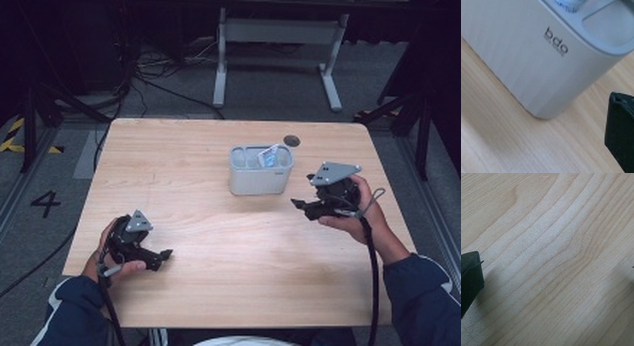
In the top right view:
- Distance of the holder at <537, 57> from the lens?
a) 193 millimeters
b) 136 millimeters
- a
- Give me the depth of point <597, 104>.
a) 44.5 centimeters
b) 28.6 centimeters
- b
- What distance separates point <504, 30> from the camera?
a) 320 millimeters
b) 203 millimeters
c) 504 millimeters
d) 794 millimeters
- b
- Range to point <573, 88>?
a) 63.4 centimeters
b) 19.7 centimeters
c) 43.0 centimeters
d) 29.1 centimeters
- b
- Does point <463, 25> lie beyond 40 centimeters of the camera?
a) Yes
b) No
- b
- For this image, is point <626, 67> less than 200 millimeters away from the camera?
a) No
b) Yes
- a
